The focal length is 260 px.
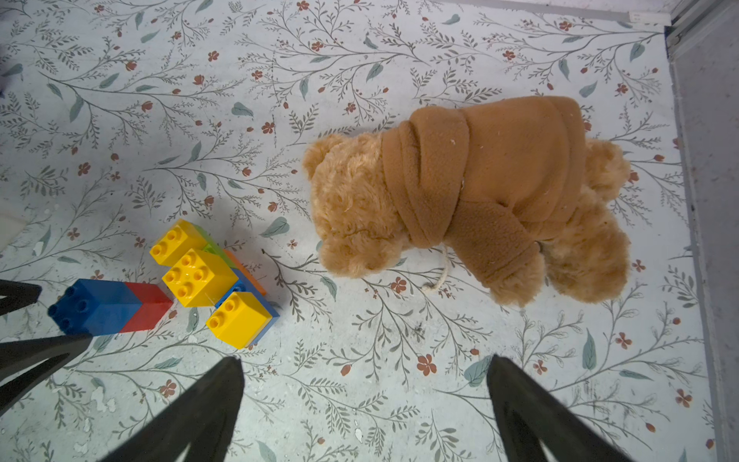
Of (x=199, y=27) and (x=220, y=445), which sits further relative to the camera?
(x=199, y=27)

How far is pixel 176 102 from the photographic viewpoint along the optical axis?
347 mm

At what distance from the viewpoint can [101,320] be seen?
0.718 feet

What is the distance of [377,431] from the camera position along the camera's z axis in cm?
24.4

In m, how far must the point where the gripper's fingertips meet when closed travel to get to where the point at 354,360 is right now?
0.18

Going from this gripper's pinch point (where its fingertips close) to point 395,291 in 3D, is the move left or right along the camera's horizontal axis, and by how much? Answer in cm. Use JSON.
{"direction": "right", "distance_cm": 3.0}

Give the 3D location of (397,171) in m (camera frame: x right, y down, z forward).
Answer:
(0.024, -0.039, 0.197)

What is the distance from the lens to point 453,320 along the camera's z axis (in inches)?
10.46

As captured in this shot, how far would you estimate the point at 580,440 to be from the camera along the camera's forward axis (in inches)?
2.39

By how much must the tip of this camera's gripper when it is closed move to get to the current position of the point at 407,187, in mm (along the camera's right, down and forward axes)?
(30, -78, 99)

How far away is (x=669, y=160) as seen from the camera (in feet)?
0.98

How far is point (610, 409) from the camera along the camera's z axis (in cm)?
24.1

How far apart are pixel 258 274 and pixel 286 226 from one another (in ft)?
0.19

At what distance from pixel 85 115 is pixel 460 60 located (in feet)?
1.67

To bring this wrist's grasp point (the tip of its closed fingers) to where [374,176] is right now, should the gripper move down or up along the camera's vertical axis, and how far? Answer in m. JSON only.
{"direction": "up", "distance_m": 0.088}

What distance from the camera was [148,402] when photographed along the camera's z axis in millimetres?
257

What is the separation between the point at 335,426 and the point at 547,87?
1.448ft

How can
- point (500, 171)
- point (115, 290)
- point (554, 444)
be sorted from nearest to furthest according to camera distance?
1. point (554, 444)
2. point (500, 171)
3. point (115, 290)

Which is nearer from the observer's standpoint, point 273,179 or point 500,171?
point 500,171

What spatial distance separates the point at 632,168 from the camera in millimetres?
298

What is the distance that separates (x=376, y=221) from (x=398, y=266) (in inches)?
3.79

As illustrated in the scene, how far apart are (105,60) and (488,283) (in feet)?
1.85

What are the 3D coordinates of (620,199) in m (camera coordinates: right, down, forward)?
(0.286, -0.028, 0.290)

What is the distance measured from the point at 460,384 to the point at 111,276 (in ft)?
1.28

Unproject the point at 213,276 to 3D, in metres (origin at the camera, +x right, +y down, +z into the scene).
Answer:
(-0.124, 0.037, 0.208)

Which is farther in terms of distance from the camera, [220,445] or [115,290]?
[115,290]

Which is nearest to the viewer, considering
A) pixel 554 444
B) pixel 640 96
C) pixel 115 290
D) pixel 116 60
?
pixel 554 444
